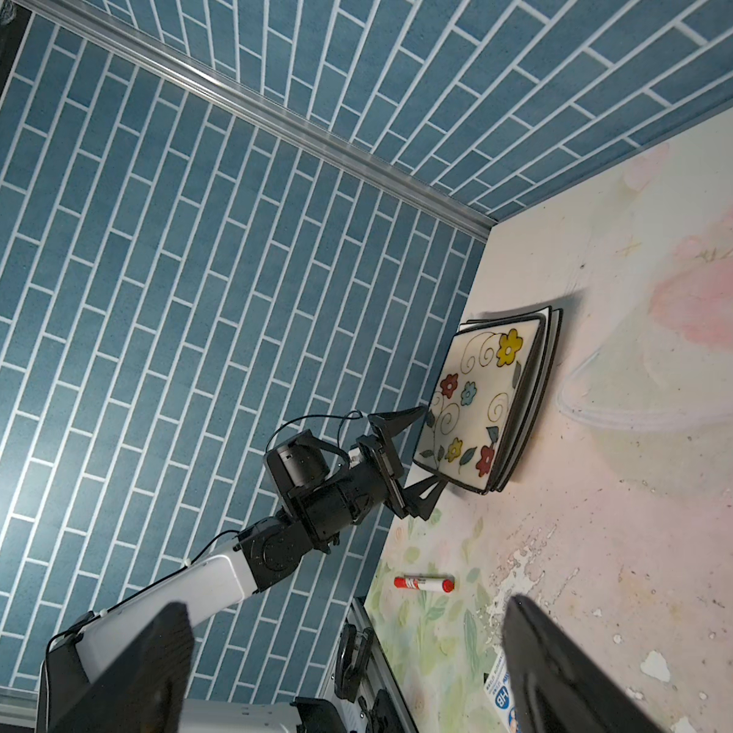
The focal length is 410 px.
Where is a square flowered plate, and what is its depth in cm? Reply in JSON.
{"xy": [491, 380], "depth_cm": 53.9}
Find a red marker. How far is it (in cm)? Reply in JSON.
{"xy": [405, 581], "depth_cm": 64.1}
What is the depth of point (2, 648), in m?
0.698
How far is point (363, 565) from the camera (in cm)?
82.3
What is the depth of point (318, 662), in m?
0.818
